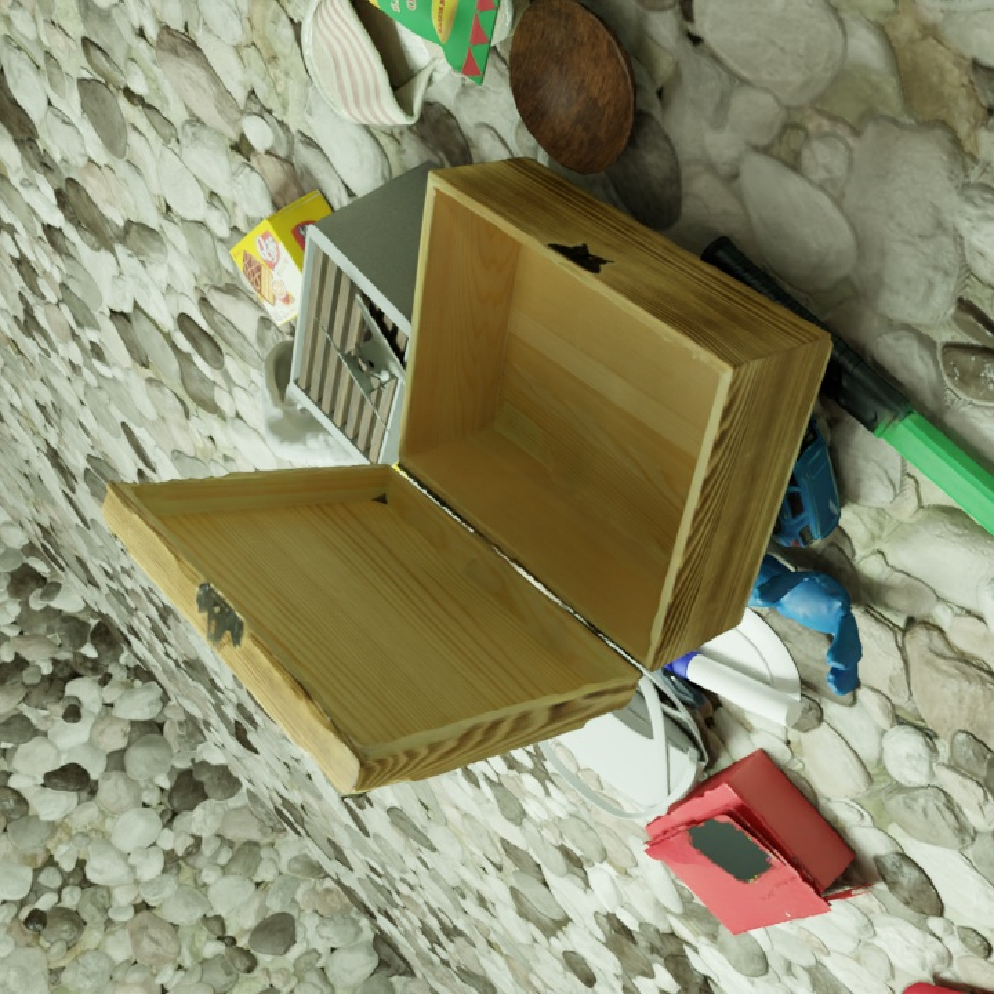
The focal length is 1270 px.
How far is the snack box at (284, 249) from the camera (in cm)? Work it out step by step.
Edge pixels: (238, 270), (332, 207)
Physical span ≈ 10.2 cm
Apparent span = sqrt((332 - 238)^2 + (270 - 207)^2) = 113 px
Depth = focal length * physical span / apparent span = 1270 * 10.2 / 113 = 114.6 cm
